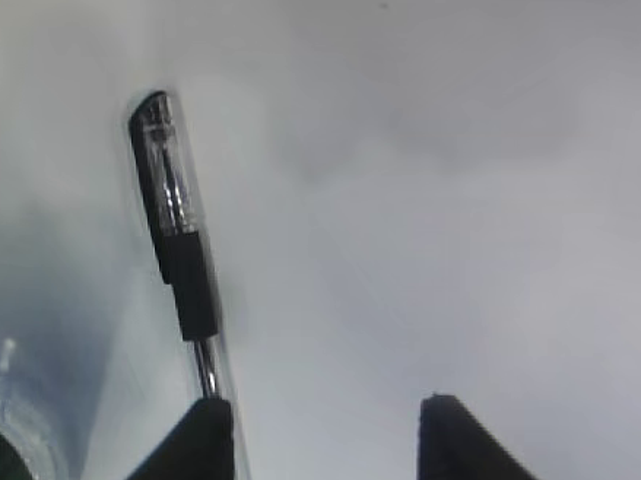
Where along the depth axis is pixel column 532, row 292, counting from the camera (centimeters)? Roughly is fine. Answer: 21 cm
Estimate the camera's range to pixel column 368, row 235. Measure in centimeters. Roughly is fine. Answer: 20 cm
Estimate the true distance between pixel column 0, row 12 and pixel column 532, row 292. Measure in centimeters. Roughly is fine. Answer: 17 cm
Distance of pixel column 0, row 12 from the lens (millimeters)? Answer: 196 mm
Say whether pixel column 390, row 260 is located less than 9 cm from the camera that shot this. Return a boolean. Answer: False
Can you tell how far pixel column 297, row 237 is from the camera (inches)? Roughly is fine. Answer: 8 in
